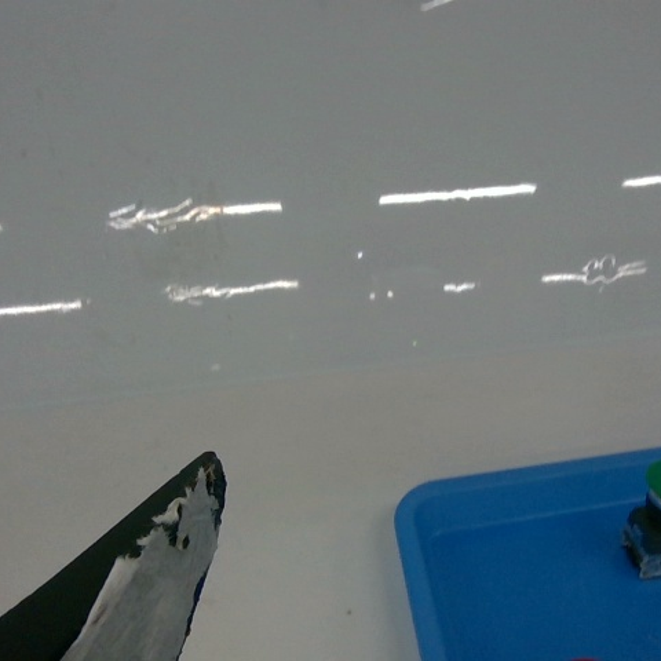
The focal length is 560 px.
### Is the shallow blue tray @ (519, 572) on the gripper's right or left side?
Right

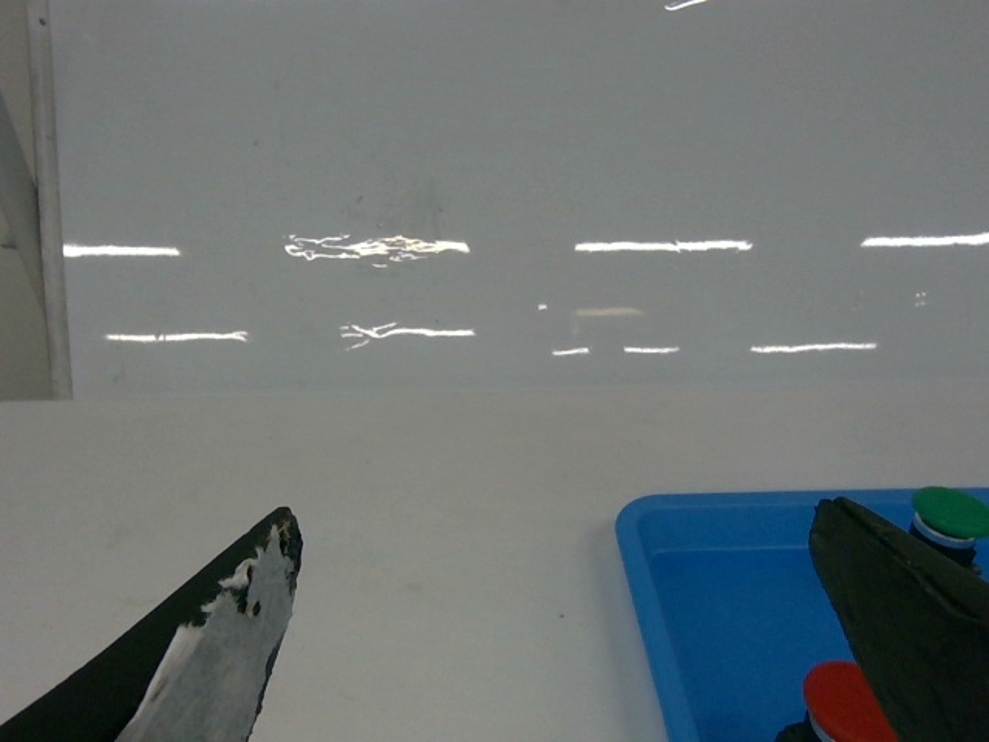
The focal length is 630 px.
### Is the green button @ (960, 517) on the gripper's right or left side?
Right

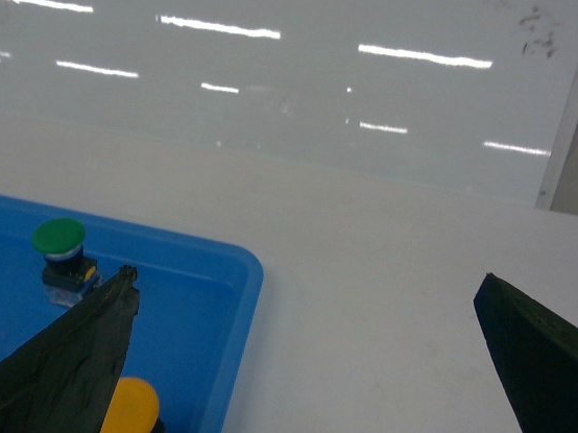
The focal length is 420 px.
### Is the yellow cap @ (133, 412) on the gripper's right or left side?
Left

